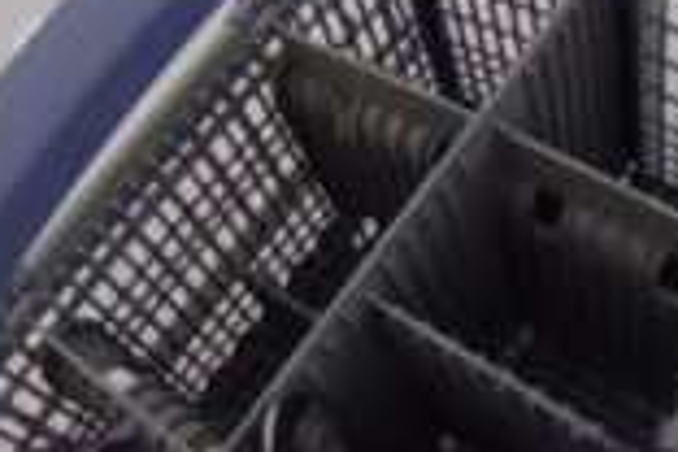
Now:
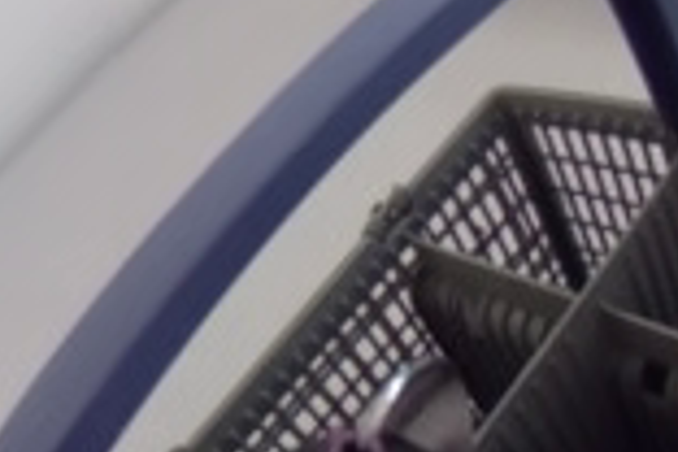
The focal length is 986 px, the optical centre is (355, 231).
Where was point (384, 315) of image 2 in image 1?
[244, 111]
